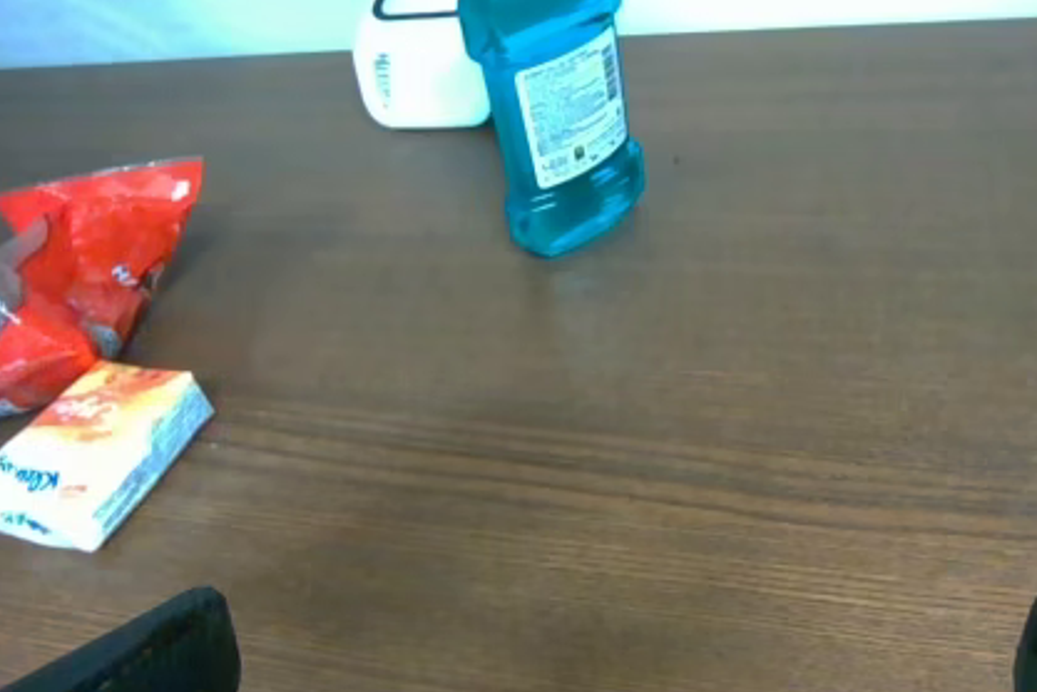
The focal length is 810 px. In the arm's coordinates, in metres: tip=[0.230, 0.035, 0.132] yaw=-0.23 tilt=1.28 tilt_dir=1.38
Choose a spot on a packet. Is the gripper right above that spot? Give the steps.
Packet: at (46, 317)
Where the gripper would land: below the picture
Error right in the picture ≈ -0.274 m
Error up in the picture ≈ 0.223 m
Picture right, in the arm's axes = (cos(yaw), sin(yaw)) = (cos(-0.23), sin(-0.23)) = (0.974, -0.228)
Picture up, in the arm's axes = (-sin(yaw), cos(yaw)) = (0.228, 0.974)
Move = error right × picture right + error up × picture up = -0.274 × (0.974, -0.228) + 0.223 × (0.228, 0.974) = (-0.216, 0.280) m
Target = tip + move = (0.230, 0.035) + (-0.216, 0.280) = (0.014, 0.315) m
Distance to move = √((-0.216)² + 0.280²) = 0.354 m
Lined up (within 0.02 m)? 0.354 ≥ 0.02, so no
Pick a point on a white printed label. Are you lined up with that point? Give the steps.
White printed label: at (570, 90)
Where the gripper would land: below the picture
Error right in the picture ≈ -0.033 m
Error up in the picture ≈ 0.296 m
Picture right, in the arm's axes = (cos(yaw), sin(yaw)) = (cos(-0.23), sin(-0.23)) = (0.974, -0.228)
Picture up, in the arm's axes = (-sin(yaw), cos(yaw)) = (0.228, 0.974)
Move = error right × picture right + error up × picture up = -0.033 × (0.974, -0.228) + 0.296 × (0.228, 0.974) = (0.035, 0.296) m
Target = tip + move = (0.230, 0.035) + (0.035, 0.296) = (0.265, 0.331) m
Distance to move = √(0.035² + 0.296²) = 0.298 m
Lined up (within 0.02 m)? 0.298 ≥ 0.02, so no
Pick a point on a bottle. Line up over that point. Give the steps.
Bottle: at (538, 1)
Where the gripper would land: below the picture
Error right in the picture ≈ -0.040 m
Error up in the picture ≈ 0.292 m
Picture right, in the arm's axes = (cos(yaw), sin(yaw)) = (cos(-0.23), sin(-0.23)) = (0.974, -0.228)
Picture up, in the arm's axes = (-sin(yaw), cos(yaw)) = (0.228, 0.974)
Move = error right × picture right + error up × picture up = -0.040 × (0.974, -0.228) + 0.292 × (0.228, 0.974) = (0.028, 0.294) m
Target = tip + move = (0.230, 0.035) + (0.028, 0.294) = (0.258, 0.329) m
Distance to move = √(0.028² + 0.294²) = 0.295 m
Lined up before the move (within 0.02 m)? 0.295 ≥ 0.02, so no
